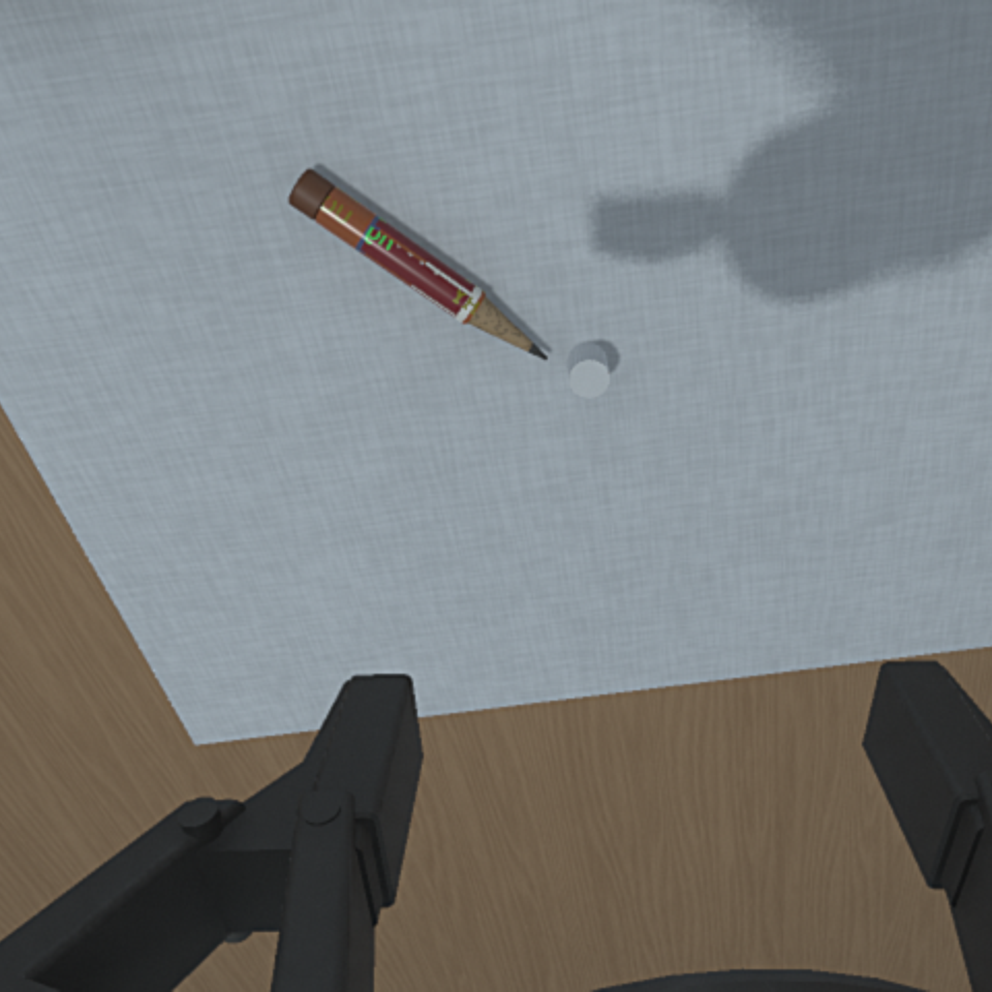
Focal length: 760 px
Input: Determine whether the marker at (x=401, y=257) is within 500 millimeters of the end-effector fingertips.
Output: Yes
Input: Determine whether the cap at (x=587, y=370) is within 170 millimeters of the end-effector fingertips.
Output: No
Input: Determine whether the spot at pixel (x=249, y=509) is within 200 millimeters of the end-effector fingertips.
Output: No
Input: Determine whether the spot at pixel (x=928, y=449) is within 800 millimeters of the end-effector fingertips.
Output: Yes
